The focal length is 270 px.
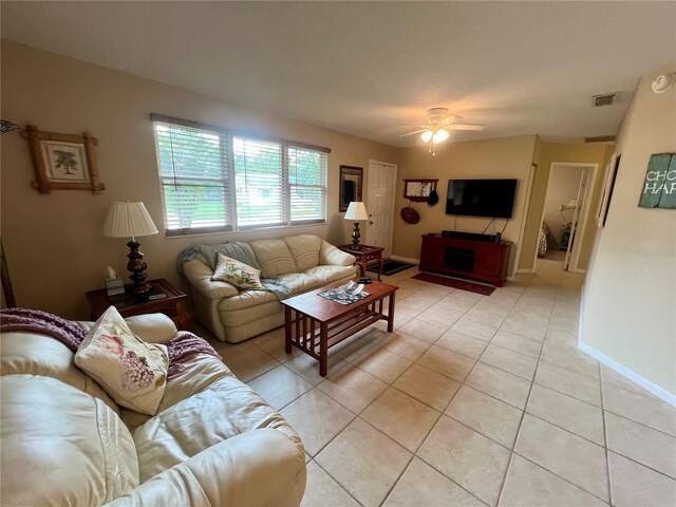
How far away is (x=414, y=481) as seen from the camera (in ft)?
4.52

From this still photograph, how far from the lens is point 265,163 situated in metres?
3.45

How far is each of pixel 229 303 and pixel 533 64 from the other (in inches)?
122

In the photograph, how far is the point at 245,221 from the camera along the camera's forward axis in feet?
11.1

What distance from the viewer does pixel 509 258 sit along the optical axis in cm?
459

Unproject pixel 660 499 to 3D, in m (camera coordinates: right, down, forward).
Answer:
(1.58, 1.21, 1.32)

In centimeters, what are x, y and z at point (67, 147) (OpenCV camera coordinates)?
(-215, -84, 214)

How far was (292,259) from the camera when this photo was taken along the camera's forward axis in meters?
3.55

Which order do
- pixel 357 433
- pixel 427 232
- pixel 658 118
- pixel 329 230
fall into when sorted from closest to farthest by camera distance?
pixel 357 433 → pixel 658 118 → pixel 329 230 → pixel 427 232

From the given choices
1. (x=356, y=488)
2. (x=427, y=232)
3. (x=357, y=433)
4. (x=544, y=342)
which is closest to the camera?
(x=356, y=488)

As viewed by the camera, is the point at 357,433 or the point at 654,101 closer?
the point at 357,433

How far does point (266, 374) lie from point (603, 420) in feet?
7.72

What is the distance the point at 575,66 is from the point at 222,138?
323 centimetres

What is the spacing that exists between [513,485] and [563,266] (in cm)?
555

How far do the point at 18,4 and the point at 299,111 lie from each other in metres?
2.24

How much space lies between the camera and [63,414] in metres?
0.85

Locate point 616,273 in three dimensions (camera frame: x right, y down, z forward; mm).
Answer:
(2377, 167, 2301)

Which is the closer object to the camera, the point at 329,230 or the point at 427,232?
the point at 329,230

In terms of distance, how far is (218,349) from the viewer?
2.50 metres

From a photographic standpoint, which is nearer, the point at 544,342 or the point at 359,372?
the point at 359,372

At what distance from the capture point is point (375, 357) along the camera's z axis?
7.90 ft

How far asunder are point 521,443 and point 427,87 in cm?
278

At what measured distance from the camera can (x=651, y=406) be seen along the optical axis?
6.23 feet
